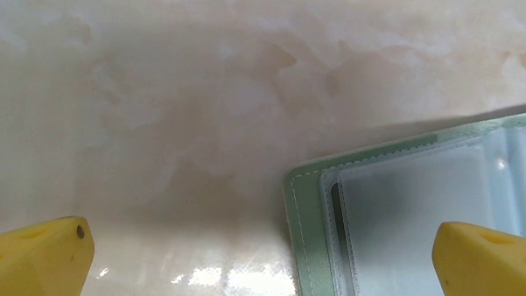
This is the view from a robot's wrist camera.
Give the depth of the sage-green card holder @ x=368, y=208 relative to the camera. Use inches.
The camera is separated from the sage-green card holder by 4.8 inches.
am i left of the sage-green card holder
yes
